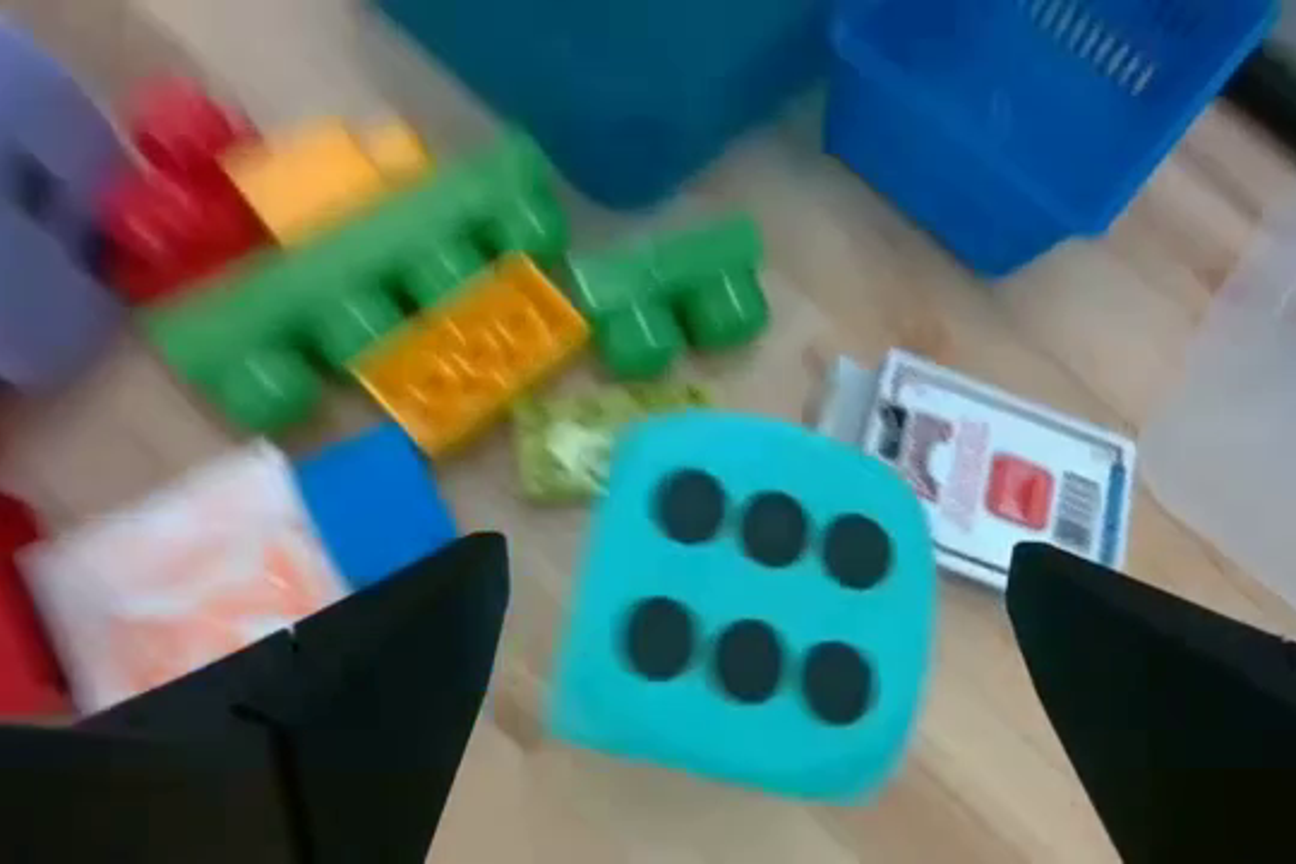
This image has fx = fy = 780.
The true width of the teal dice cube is 0.079 meters.
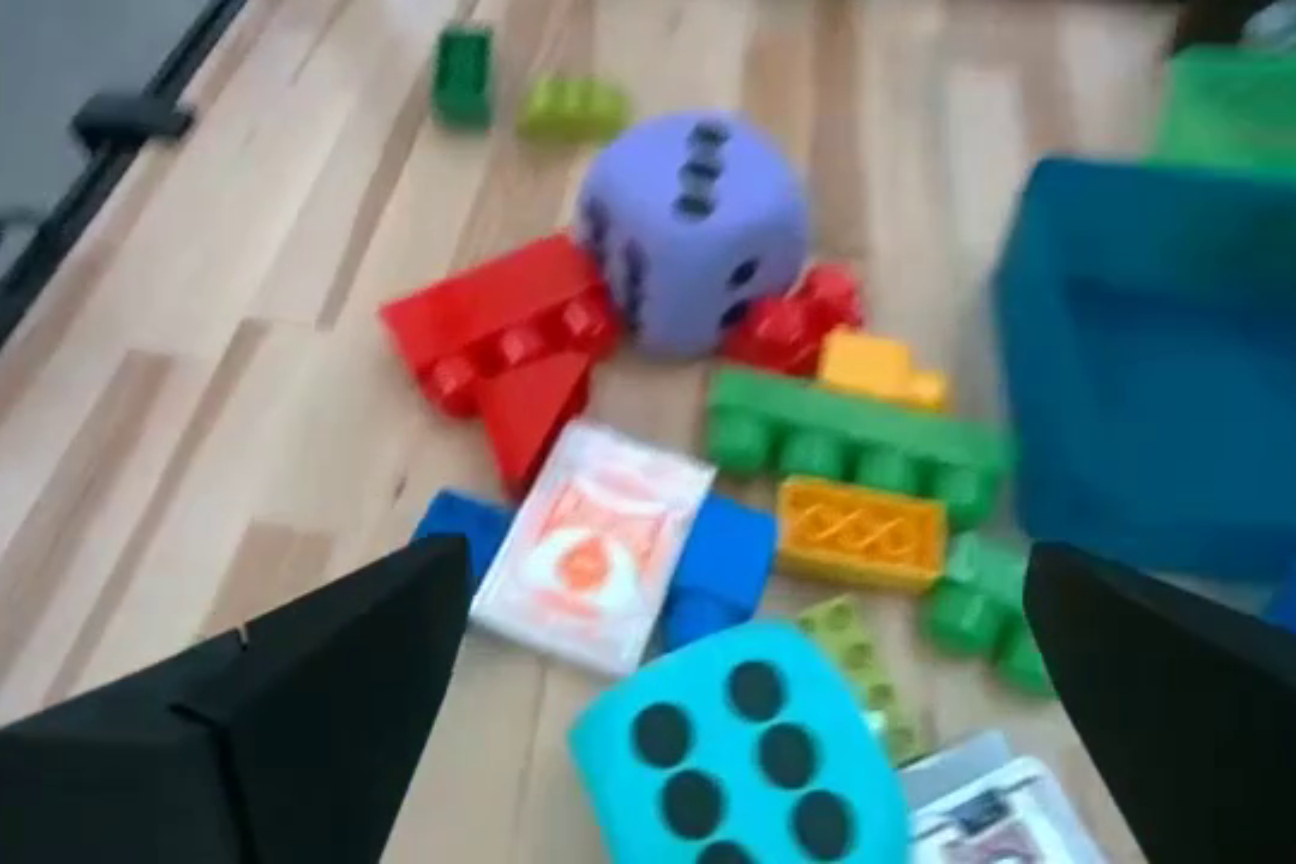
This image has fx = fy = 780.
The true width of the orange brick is 0.039 meters.
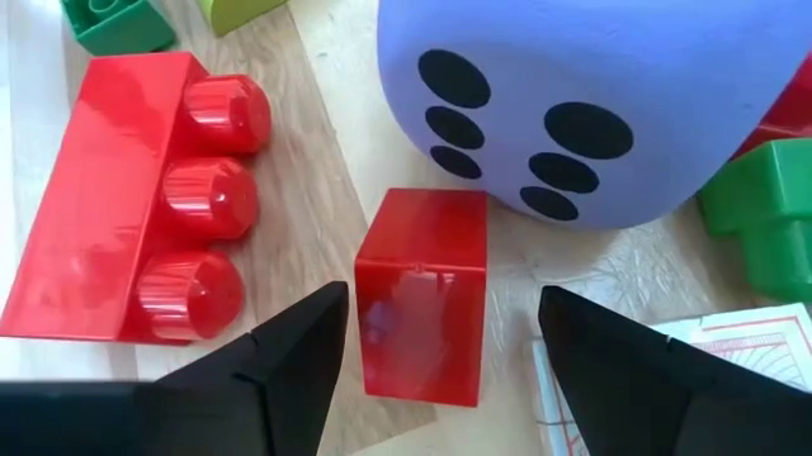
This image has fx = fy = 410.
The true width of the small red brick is 0.031 meters.
